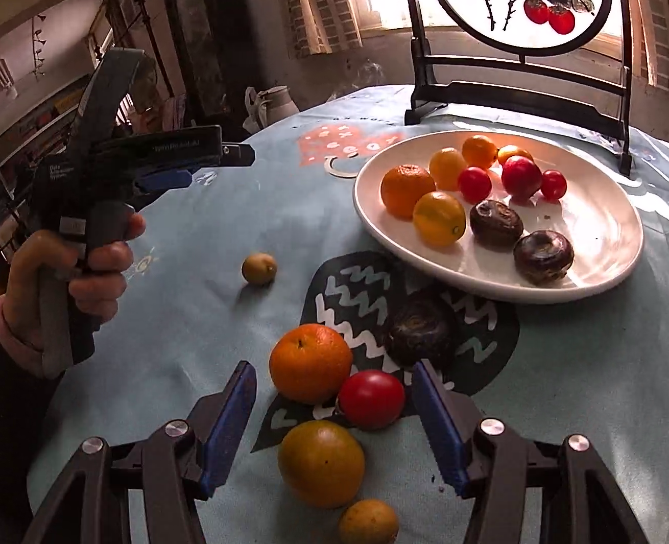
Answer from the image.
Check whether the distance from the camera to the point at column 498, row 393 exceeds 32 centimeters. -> No
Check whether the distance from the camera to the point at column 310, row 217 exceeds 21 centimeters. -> Yes
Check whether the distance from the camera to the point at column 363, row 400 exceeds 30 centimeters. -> No
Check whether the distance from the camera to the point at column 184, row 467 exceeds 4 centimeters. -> Yes
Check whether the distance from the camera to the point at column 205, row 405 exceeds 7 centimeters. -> Yes
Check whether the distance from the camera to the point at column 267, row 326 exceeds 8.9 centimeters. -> Yes
